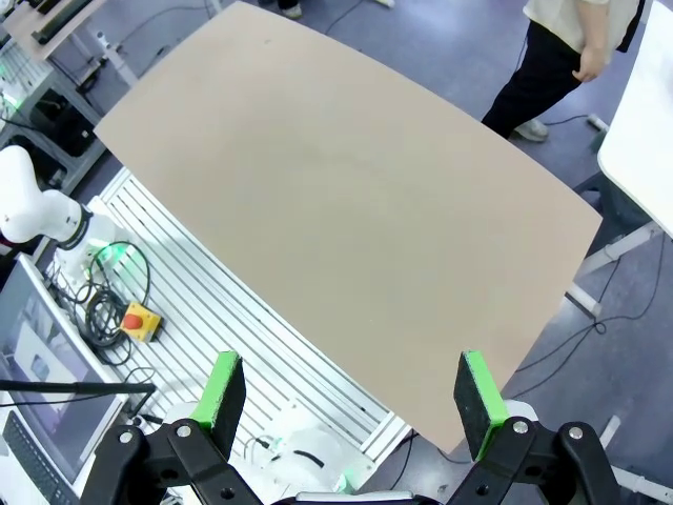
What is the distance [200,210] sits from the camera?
2.568ft

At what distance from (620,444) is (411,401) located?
1.498m

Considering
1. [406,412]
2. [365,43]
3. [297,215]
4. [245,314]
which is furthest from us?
[365,43]

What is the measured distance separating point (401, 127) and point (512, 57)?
1.708 metres

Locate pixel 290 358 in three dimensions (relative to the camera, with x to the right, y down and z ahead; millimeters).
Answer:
(-106, 219, 821)

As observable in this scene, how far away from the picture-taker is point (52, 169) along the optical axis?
165.9cm

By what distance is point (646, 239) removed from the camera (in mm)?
888

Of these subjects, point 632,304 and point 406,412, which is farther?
point 632,304

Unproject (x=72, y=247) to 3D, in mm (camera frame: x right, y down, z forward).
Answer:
(-685, -30, 812)

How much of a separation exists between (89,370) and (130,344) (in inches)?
5.30

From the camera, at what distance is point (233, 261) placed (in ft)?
2.445

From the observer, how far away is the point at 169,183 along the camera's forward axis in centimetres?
80.9

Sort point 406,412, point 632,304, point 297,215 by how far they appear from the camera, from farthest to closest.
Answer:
point 632,304 > point 297,215 > point 406,412

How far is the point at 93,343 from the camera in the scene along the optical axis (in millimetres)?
843

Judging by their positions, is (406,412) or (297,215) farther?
(297,215)

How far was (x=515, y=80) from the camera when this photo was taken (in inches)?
46.45

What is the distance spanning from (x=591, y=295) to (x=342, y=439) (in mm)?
1391

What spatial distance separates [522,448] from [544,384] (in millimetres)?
1645

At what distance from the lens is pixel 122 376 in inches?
33.19

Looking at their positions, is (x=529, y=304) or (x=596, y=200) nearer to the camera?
(x=529, y=304)

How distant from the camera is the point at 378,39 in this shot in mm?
2004

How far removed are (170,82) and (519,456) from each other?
1104 millimetres

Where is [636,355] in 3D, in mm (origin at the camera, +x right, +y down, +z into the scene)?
(1432, 460, 1387)
